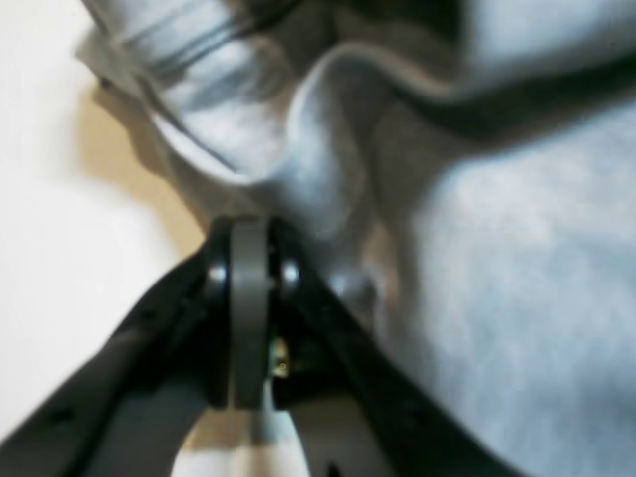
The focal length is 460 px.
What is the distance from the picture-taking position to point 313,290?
9.2 centimetres

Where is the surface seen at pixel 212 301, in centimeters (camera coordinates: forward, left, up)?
(9.0, 2.1, -1.3)

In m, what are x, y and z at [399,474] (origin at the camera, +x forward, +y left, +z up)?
(0.054, -0.009, -0.028)

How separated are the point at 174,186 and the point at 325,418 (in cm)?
8.4

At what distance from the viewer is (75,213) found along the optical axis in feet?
0.422

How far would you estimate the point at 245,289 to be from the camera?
91 millimetres

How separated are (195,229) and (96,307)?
1.42 inches

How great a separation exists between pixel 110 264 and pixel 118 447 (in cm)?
7.7

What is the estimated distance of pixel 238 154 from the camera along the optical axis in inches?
4.64

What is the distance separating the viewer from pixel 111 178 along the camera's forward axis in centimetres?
13.3

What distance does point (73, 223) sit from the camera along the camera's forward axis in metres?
0.128

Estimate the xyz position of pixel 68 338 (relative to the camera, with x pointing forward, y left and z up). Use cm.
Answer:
(11.8, 7.1, -2.8)

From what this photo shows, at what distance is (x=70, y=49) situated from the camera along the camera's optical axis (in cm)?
14.4

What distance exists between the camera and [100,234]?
0.417 feet

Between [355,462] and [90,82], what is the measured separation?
0.451 feet

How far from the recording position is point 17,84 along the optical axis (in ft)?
0.458
